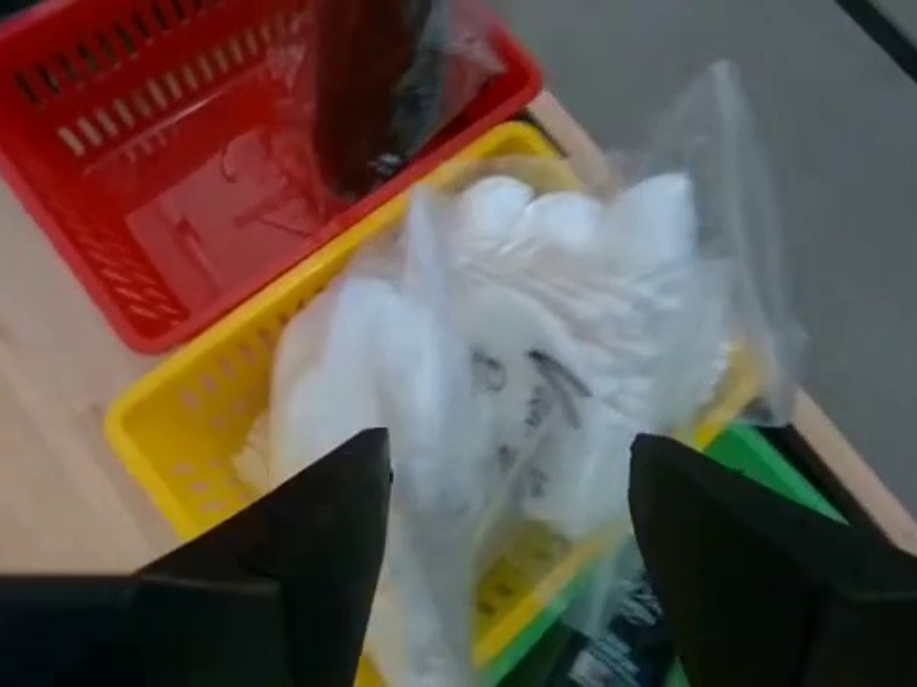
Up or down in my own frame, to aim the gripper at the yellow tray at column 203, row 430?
Down.

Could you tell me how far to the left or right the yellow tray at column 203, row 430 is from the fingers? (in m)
0.085 m left.

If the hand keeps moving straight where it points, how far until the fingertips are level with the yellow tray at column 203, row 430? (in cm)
Approximately 6.9 cm.

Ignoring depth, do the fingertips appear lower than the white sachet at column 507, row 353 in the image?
Yes.

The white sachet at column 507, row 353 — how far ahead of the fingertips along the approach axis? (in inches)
Approximately 1.7 in.

